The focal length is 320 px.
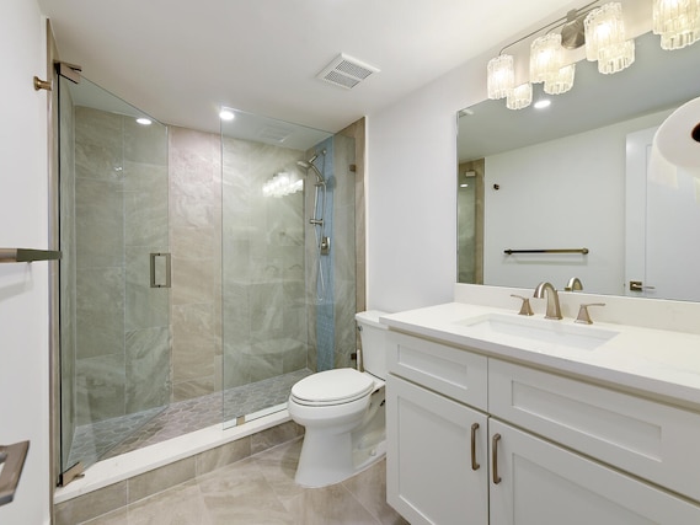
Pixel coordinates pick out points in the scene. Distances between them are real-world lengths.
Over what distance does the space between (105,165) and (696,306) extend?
9.71ft

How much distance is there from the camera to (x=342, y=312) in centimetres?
253

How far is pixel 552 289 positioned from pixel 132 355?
251 centimetres

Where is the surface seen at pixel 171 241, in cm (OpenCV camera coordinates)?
(-139, -16, 242)

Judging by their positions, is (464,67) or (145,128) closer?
(464,67)

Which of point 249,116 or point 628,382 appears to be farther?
point 249,116

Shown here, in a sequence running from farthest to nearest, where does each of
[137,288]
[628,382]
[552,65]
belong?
[137,288] → [552,65] → [628,382]

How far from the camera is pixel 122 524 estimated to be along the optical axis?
4.62 ft

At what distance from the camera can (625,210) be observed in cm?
123

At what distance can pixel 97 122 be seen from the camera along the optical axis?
6.32 feet

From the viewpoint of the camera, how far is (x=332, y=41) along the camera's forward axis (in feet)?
4.94

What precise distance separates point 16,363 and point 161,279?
1.40 m

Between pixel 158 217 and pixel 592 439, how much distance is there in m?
2.61

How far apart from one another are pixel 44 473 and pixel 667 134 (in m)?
2.56

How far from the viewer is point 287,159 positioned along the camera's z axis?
2.47 m

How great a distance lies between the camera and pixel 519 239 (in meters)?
1.55

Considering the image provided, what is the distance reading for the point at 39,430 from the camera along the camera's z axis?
47.2 inches

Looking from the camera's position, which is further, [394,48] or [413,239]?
[413,239]

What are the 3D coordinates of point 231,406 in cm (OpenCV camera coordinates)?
(-80, 97, 211)

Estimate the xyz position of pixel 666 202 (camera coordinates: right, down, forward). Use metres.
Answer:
(1.11, -0.21, 1.14)

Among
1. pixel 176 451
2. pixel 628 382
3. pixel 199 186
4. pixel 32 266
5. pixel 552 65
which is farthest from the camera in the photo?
pixel 199 186

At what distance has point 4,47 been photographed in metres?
0.93

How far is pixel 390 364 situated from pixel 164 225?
6.42 feet
